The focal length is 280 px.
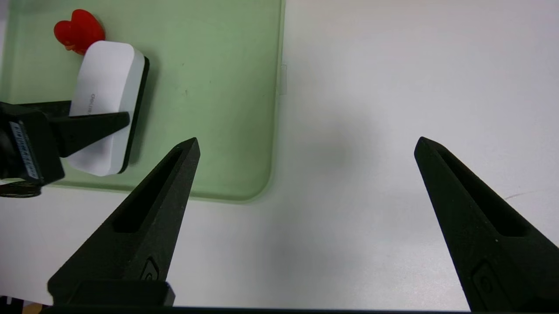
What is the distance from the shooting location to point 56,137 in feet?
0.697

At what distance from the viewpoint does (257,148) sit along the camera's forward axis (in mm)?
285

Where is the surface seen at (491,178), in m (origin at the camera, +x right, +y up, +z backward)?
(0.174, -0.016, -0.233)

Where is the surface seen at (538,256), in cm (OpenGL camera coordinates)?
(6.0, -2.3, -6.6)

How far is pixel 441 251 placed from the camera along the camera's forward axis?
238mm

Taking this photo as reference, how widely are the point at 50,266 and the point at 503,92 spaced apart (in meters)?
0.514

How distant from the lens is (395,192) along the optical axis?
251 millimetres

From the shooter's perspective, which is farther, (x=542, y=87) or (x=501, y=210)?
(x=542, y=87)

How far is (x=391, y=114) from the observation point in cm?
25.7

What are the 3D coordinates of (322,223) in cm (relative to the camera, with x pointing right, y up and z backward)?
(3.8, -6.0, -26.4)

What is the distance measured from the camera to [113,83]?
26.8cm

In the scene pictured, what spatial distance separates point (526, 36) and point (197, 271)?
0.370m

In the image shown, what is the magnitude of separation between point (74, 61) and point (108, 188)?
171 mm

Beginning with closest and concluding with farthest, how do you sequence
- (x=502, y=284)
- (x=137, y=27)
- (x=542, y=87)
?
(x=502, y=284), (x=542, y=87), (x=137, y=27)

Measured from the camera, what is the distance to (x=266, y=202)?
0.916 feet

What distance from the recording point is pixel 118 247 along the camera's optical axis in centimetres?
6.8

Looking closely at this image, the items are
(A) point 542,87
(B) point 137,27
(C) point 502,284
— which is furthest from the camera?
(B) point 137,27

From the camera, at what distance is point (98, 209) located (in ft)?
1.078

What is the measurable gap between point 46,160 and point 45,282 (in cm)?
23.4

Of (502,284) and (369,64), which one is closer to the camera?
(502,284)

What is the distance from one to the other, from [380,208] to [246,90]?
0.572 ft

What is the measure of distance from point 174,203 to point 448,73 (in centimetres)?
25.6

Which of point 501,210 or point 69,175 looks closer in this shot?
point 501,210
